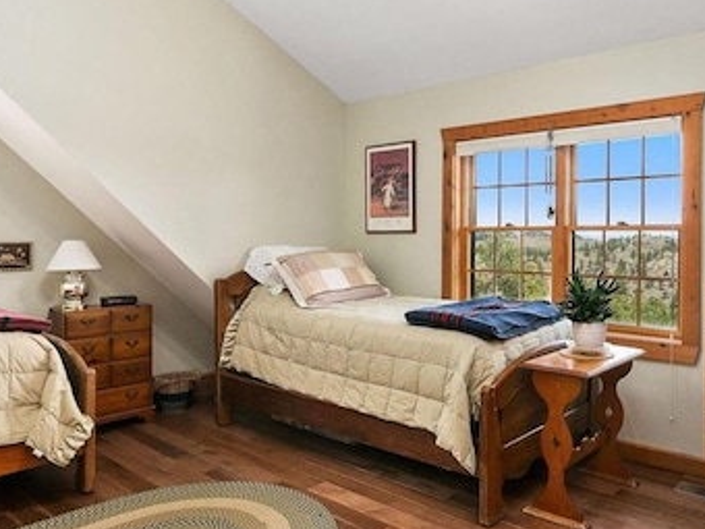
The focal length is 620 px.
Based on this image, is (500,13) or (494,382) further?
(500,13)

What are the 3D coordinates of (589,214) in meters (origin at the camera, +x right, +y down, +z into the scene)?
(1.39, -0.29, 3.41)

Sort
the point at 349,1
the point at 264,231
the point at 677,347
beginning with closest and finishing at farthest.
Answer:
the point at 677,347
the point at 349,1
the point at 264,231

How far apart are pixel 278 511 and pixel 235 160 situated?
91.7 inches

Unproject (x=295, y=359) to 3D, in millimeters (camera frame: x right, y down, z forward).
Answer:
(-291, 527, 3516)

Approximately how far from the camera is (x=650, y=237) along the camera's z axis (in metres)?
3.13

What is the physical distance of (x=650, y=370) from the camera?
10.0 feet

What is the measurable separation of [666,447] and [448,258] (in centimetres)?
178

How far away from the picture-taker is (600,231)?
3363mm

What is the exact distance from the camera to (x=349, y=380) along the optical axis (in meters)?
3.17

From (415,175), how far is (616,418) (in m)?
2.17

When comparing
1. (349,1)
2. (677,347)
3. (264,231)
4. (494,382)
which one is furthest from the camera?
(264,231)

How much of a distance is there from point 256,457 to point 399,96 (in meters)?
2.58

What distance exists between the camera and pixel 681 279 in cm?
295

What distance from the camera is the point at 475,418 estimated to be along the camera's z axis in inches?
101

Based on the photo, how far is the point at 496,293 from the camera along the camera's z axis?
3929mm

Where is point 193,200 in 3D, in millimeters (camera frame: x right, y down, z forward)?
(-939, -397, 3996)

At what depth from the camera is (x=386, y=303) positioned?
3.82 m

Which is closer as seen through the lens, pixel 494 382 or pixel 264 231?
pixel 494 382

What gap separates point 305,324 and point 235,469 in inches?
31.9

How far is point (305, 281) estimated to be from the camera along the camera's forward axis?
3.83m

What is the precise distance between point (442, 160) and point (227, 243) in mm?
1514

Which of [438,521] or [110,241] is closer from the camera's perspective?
[438,521]
